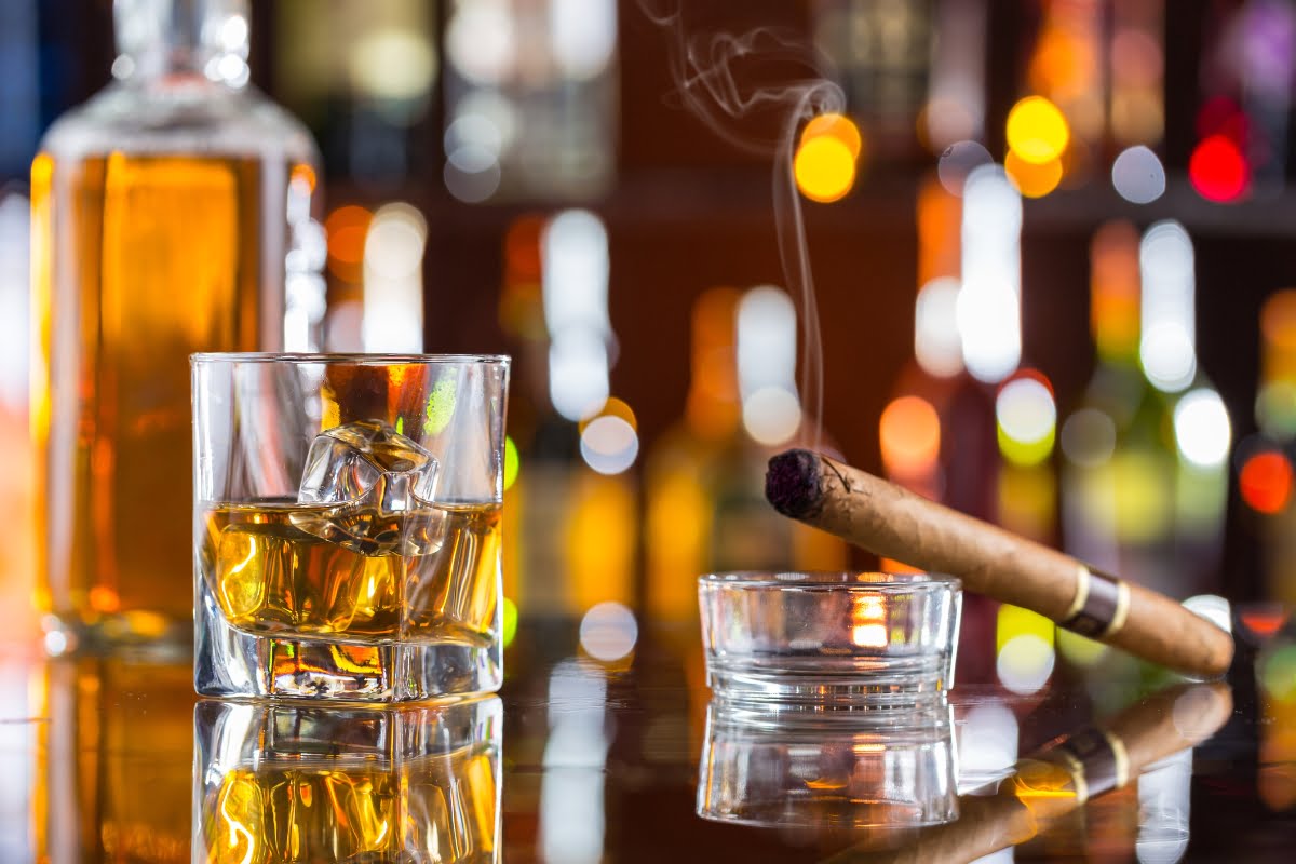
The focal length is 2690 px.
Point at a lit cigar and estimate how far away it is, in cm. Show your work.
Pixel: (994, 563)
Edge pixels: (769, 473), (1231, 660)
Size in the image = sqrt((1231 - 769)^2 + (660 - 473)^2) = 498 px
Real size ≈ 13.6 cm
Distance from the camera = focal length * real size / size in the image = 2690 * 13.6 / 498 = 73.5 cm
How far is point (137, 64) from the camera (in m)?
0.901
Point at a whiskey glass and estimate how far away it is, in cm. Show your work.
Pixel: (348, 525)
Edge pixels: (345, 701), (352, 356)
Size in the image = sqrt((352 - 345)^2 + (701 - 356)^2) = 345 px
Real size ≈ 8.9 cm
Distance from the camera = focal length * real size / size in the image = 2690 * 8.9 / 345 = 69.4 cm
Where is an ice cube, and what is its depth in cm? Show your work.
Pixel: (370, 491)
Edge pixels: (307, 456), (443, 532)
Size in the image = sqrt((443 - 307)^2 + (532 - 456)^2) = 156 px
Real size ≈ 4.0 cm
Distance from the camera = focal length * real size / size in the image = 2690 * 4.0 / 156 = 69.0 cm
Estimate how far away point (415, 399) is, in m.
0.694
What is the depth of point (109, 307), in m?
0.876
